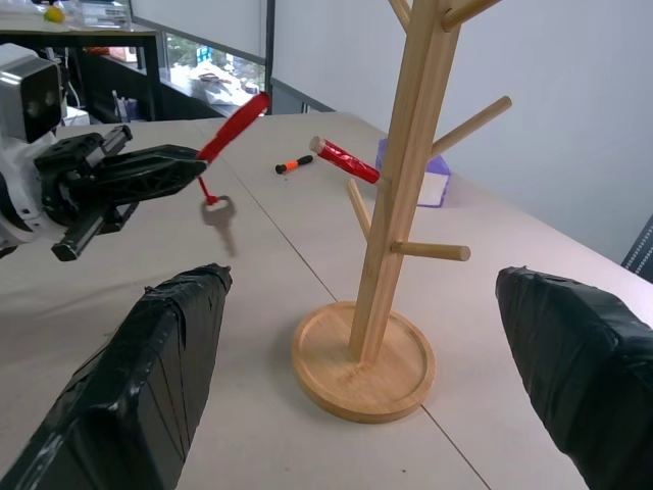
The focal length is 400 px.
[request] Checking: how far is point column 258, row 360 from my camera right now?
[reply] 34.9 cm
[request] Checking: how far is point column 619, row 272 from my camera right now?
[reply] 54.0 cm
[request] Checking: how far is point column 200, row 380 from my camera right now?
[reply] 8.4 cm
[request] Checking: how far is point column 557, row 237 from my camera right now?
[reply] 60.7 cm
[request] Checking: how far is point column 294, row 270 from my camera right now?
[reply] 45.8 cm
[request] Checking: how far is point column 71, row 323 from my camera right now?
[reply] 35.8 cm
